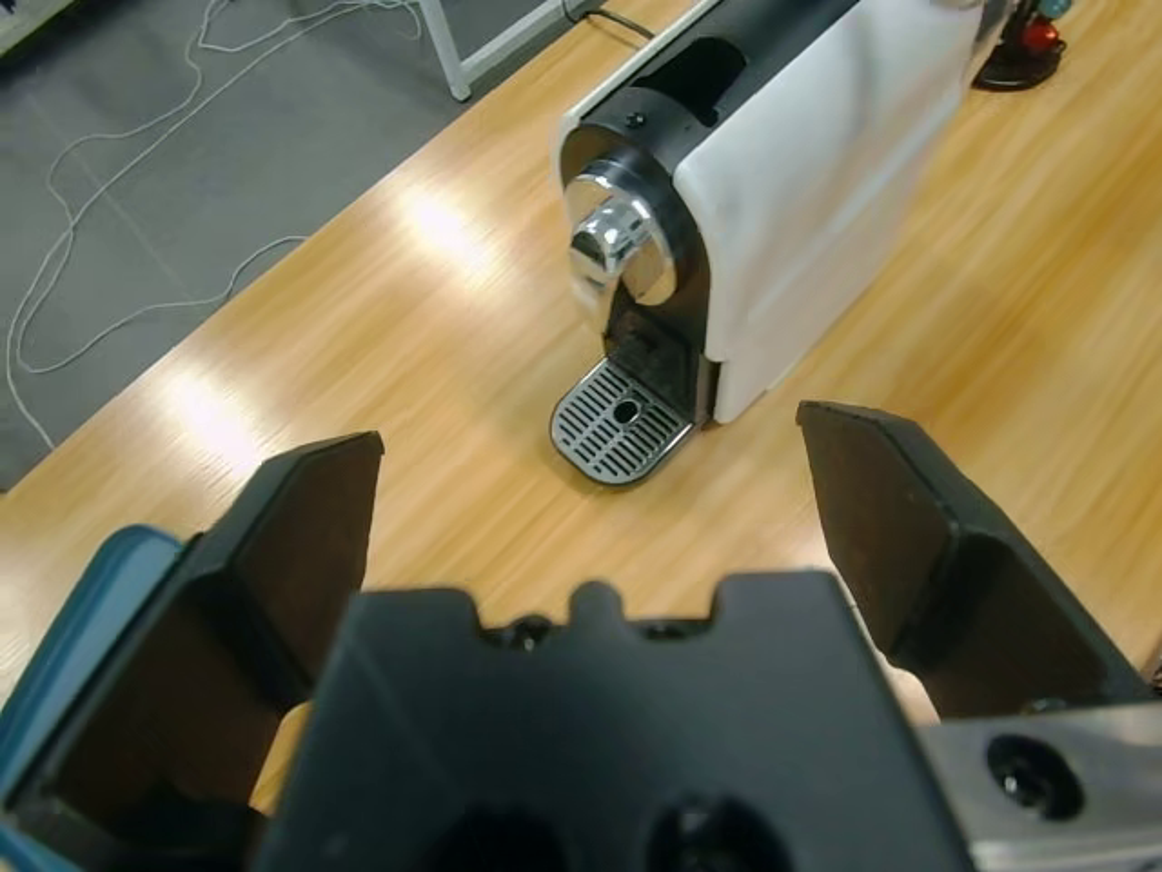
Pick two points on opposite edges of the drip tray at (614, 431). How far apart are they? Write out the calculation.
Physical size ≈ 8.3 cm
Opposite edges: (570, 392), (658, 465)
Size in the image = √((658 − 570)² + (465 − 392)²) = 114 px
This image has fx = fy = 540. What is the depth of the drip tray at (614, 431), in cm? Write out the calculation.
Depth = focal length × physical size ÷ size in the image = 540 × 8.3 ÷ 114 = 39.3 cm
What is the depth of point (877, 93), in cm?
22.3
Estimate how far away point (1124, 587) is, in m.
0.314
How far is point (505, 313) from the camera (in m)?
0.449
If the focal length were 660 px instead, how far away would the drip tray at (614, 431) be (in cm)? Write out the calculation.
Depth = focal length × physical size ÷ size in the image = 660 × 8.3 ÷ 114 = 48.1 cm
